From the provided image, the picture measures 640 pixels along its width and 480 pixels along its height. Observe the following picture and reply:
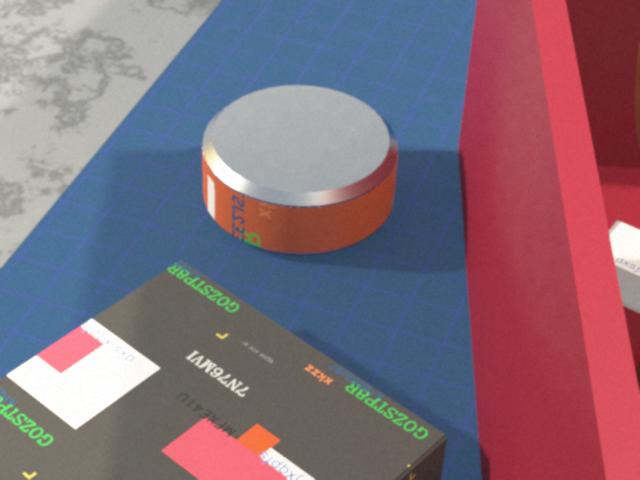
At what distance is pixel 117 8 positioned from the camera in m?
1.999

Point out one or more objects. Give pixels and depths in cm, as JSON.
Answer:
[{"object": "can", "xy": [299, 170], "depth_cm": 61.1}]

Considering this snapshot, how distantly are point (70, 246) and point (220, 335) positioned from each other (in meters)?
0.110

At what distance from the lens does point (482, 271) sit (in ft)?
1.843

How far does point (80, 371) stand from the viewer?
0.525 meters

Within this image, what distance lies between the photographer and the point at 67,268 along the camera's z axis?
0.611m

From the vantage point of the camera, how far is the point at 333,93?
0.654m

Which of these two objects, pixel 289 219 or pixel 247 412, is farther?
pixel 289 219

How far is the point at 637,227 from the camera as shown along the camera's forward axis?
64.1cm

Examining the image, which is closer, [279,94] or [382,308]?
[382,308]

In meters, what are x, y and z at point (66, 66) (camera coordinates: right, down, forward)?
(-0.329, -0.225, 1.888)

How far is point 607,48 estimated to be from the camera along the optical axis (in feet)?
2.072

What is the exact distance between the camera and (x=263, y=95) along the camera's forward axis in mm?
651

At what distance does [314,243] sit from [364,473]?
0.143m

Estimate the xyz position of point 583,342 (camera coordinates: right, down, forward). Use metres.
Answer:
(0.063, 0.025, 0.349)

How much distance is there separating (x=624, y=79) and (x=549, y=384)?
0.920 ft

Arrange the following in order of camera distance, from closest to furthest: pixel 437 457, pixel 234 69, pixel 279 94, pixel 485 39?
pixel 437 457 → pixel 485 39 → pixel 279 94 → pixel 234 69

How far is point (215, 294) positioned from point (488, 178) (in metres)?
0.114
